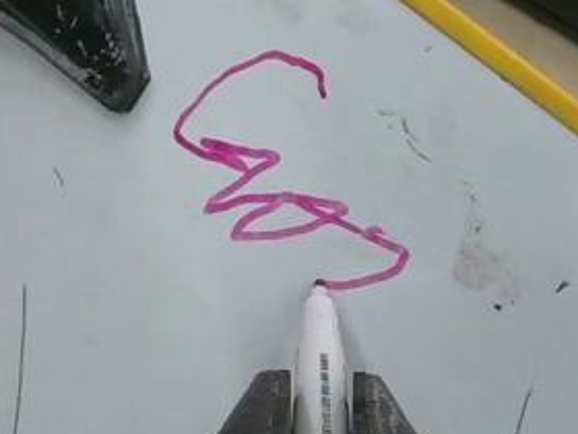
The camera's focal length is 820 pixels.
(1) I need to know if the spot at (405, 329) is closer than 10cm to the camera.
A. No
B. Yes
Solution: A.
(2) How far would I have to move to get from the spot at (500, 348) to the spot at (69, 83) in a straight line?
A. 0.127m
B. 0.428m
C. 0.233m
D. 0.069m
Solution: A.
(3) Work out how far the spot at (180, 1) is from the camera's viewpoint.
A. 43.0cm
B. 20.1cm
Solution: B.
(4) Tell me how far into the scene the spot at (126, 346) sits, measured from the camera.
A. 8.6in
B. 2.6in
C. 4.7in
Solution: A.
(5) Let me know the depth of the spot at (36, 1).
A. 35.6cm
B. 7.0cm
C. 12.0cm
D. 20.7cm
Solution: D.
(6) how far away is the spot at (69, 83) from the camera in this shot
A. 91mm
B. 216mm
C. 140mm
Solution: B.
